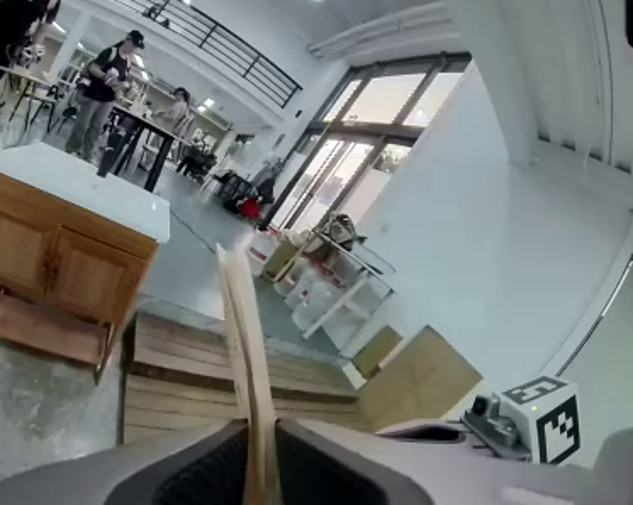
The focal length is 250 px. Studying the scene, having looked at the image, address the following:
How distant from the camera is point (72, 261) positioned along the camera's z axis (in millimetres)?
552

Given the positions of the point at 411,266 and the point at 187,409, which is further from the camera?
the point at 411,266

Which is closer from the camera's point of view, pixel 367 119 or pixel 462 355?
pixel 462 355

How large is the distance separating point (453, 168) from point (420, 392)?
2.201 metres

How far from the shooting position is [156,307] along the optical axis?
1130 mm

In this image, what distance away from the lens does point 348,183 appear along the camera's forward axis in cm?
404.1

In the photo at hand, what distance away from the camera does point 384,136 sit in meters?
4.004

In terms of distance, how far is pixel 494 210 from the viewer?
219.1 centimetres

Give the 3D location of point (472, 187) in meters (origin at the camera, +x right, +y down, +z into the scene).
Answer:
(1.518, -0.661, 2.416)

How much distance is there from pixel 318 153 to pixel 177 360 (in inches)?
193.68

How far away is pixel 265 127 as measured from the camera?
6.582 meters

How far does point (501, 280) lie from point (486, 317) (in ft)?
1.078

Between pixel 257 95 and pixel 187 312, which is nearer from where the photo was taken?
pixel 187 312

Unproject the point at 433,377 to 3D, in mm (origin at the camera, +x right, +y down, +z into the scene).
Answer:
(956, 937, 1836)

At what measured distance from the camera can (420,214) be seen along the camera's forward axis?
2658 millimetres

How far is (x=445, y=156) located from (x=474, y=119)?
0.608 metres

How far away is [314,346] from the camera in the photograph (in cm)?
198.8
